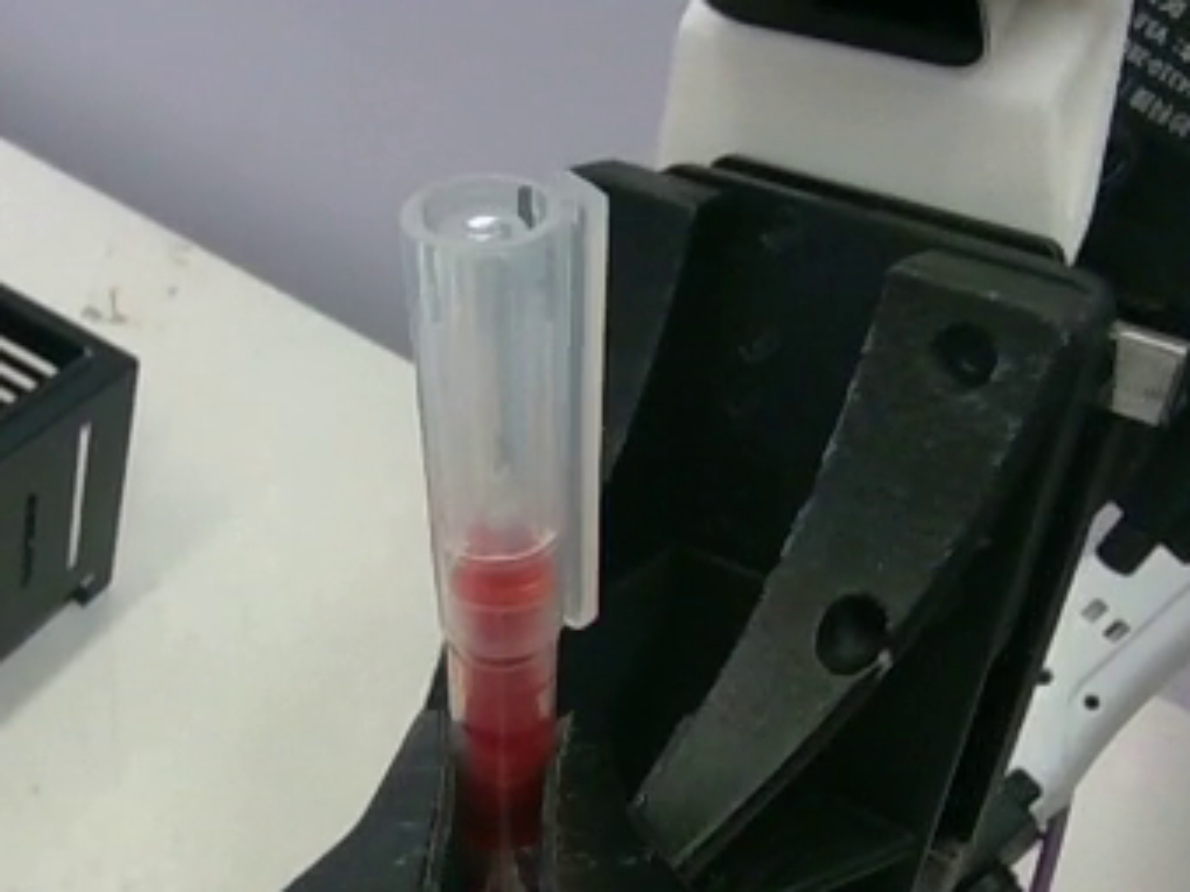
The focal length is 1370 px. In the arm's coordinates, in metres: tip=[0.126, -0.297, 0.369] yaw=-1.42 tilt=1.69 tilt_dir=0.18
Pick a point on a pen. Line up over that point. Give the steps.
Pen: pixel (505, 253)
Spot straight below the gripper: (502, 805)
Offset right in the image ≈ -0.018 m
Offset up in the image ≈ -0.007 m (as if seen from straight overhead; perspective puts the point's pixel above the landing spot)
Image right, in the arm's axes = (cos(yaw), sin(yaw)) = (cos(-1.42), sin(-1.42)) = (0.150, -0.989)
Image up, in the arm's axes = (-sin(yaw), cos(yaw)) = (0.989, 0.150)
Move = offset right × image right + offset up × image up = -0.018 × (0.150, -0.989) + (-0.007) × (0.989, 0.150) = (-0.010, 0.017) m
New position = tip + move = (0.126, -0.297) + (-0.010, 0.017) = (0.116, -0.280) m
Distance to move = √((-0.010)² + 0.017²) = 0.01972 m
Already lined up (within 0.02 m)? 0.01972 < 0.02, so yes
